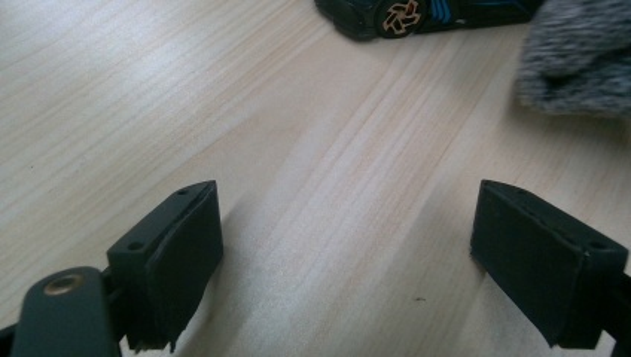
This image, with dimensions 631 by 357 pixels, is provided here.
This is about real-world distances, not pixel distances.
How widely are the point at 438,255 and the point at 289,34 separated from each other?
116 millimetres

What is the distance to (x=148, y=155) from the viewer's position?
11.9 cm

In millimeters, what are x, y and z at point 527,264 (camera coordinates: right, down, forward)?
(45, 18, 68)

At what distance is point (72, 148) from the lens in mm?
120

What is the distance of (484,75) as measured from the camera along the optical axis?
14.0 centimetres

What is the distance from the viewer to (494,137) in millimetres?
124

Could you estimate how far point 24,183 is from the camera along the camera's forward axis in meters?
0.11

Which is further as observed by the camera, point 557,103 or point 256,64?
point 256,64

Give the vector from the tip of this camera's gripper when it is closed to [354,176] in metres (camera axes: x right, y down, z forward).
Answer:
(0.004, -0.008, 0.002)

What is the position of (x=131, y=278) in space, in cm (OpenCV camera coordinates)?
(-3.5, 1.9, 6.1)

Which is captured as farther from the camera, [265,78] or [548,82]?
[265,78]

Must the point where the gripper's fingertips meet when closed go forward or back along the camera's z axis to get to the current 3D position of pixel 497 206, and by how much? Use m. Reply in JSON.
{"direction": "back", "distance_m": 0.037}

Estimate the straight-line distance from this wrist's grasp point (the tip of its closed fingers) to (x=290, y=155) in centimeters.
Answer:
2.5

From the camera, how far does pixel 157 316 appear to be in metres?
0.06

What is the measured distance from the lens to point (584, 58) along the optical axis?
96mm

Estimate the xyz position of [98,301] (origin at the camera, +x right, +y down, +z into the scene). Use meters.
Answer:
(-0.038, 0.021, 0.056)

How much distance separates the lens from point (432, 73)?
0.14m

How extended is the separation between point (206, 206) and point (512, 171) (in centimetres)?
10.5

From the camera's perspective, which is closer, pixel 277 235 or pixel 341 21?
pixel 277 235

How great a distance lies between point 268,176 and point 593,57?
0.351 ft

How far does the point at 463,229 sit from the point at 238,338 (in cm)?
7.7

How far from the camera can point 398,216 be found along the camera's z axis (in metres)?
0.11

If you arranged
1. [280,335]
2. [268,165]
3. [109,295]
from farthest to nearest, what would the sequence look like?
[268,165] > [280,335] > [109,295]

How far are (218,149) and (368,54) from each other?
0.08 metres

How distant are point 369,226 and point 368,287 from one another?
0.02 meters

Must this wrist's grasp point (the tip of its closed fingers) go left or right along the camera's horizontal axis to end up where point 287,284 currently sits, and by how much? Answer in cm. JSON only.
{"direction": "left", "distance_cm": 1.8}

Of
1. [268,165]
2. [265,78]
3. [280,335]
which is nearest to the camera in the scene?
[280,335]
